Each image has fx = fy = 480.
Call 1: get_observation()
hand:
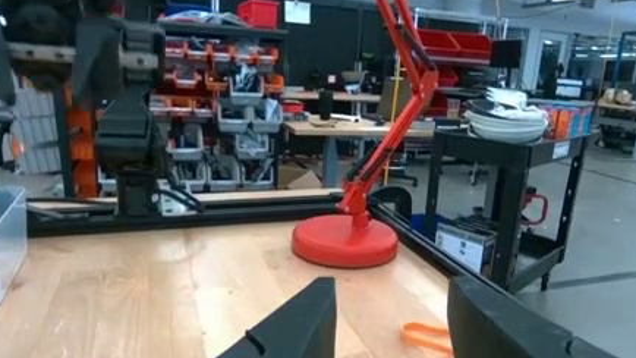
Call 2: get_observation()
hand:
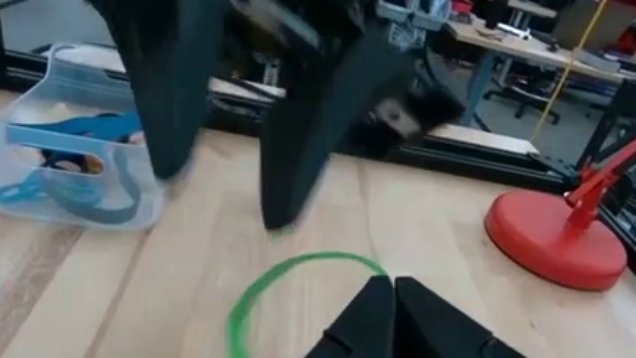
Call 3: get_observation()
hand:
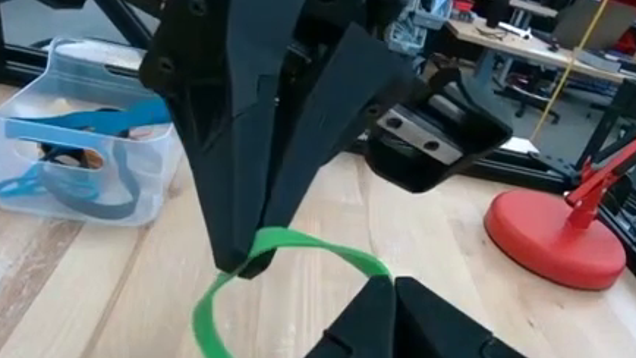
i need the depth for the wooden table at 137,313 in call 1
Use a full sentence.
The distance from the camera to the wooden table at 137,313 in call 1 is 1.5 feet.

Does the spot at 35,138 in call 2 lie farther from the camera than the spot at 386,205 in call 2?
no

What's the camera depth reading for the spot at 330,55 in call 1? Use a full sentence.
Along the camera's viewing axis, the spot at 330,55 in call 1 is 16.2 feet out.

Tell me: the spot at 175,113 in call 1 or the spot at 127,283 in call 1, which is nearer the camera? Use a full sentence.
From the camera's viewpoint, the closer of the spot at 175,113 in call 1 and the spot at 127,283 in call 1 is the spot at 127,283 in call 1.

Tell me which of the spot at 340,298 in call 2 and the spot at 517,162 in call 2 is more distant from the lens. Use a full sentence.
For the spot at 340,298 in call 2 versus the spot at 517,162 in call 2, the deeper object is the spot at 517,162 in call 2.

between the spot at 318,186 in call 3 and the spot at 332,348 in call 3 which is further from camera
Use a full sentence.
Checking the spot at 318,186 in call 3 against the spot at 332,348 in call 3, the farther from the camera turns out to be the spot at 318,186 in call 3.

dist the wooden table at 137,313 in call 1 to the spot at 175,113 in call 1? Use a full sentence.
The vector from the wooden table at 137,313 in call 1 to the spot at 175,113 in call 1 has a length of 6.1 feet.

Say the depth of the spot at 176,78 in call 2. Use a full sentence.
The estimated depth of the spot at 176,78 in call 2 from the camera is 0.4 feet.

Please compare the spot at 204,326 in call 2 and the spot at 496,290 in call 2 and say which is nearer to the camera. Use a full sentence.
Of the spot at 204,326 in call 2 and the spot at 496,290 in call 2, the one in front from the camera's view is the spot at 204,326 in call 2.

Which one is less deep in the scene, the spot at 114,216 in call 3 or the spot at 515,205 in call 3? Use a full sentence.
Of the spot at 114,216 in call 3 and the spot at 515,205 in call 3, the lower depth value goes to the spot at 114,216 in call 3.

